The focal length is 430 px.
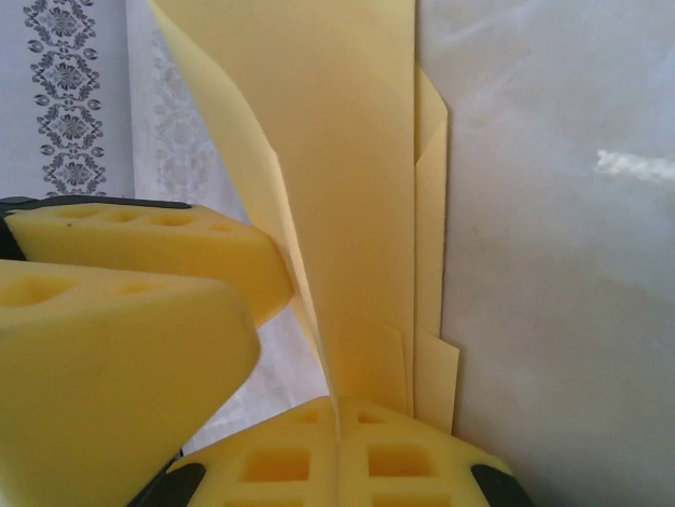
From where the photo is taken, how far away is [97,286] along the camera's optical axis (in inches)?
2.31

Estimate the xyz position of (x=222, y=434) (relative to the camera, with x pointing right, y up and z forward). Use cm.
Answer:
(-6.2, -9.8, 22.7)

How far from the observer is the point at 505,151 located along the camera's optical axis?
0.218 ft

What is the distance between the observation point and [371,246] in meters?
0.090

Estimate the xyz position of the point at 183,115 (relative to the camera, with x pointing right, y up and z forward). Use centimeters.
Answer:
(-9.6, 8.6, 26.4)

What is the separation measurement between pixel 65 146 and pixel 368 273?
0.515 metres

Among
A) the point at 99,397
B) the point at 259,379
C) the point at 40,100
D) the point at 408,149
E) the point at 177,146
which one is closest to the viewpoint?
the point at 99,397

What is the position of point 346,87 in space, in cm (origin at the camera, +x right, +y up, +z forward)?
(0.2, 3.5, 9.0)

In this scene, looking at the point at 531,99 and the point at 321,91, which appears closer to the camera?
the point at 531,99

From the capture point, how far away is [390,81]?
84 mm

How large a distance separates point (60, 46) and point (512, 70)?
1.789 feet

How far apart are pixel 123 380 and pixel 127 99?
52.5 centimetres

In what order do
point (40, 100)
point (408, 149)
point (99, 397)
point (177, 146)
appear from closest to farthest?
point (99, 397) < point (408, 149) < point (177, 146) < point (40, 100)

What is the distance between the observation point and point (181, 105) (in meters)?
0.265

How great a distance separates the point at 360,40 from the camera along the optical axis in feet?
0.287

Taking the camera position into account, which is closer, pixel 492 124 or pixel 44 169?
pixel 492 124

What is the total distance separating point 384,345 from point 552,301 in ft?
0.128

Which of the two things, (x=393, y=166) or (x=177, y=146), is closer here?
(x=393, y=166)

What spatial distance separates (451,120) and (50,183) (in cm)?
53.8

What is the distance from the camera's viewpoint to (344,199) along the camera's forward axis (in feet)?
0.302

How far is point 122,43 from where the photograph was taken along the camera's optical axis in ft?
1.563

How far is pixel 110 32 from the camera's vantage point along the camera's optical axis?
1.544 ft

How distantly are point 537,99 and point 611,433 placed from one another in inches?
1.85
